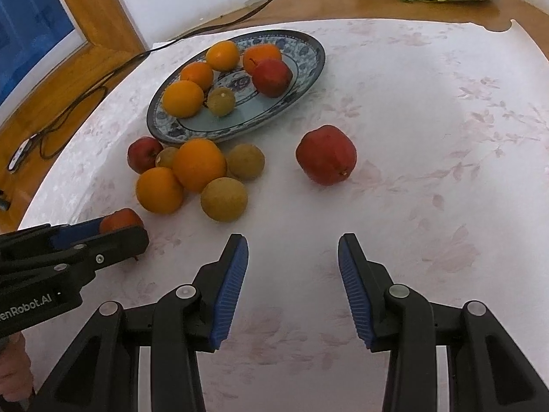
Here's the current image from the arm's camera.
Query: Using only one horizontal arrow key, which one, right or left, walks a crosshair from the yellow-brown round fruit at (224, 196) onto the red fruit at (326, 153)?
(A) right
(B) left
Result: A
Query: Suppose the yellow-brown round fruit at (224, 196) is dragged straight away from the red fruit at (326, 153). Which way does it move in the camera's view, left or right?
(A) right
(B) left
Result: B
